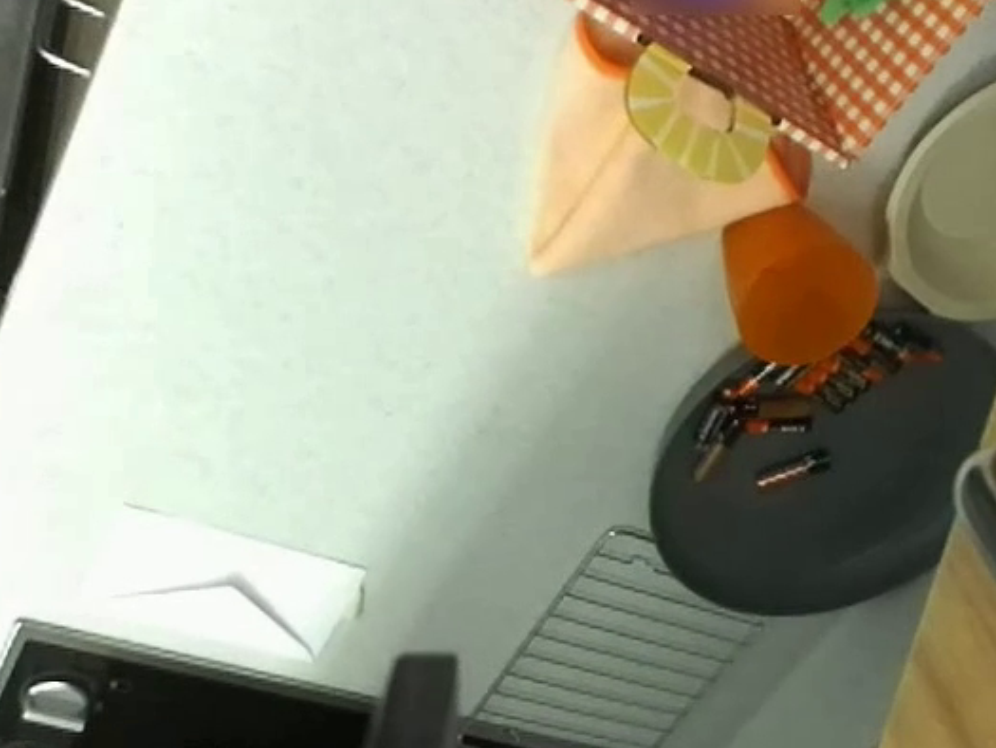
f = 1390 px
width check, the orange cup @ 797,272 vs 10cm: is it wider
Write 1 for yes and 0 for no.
0
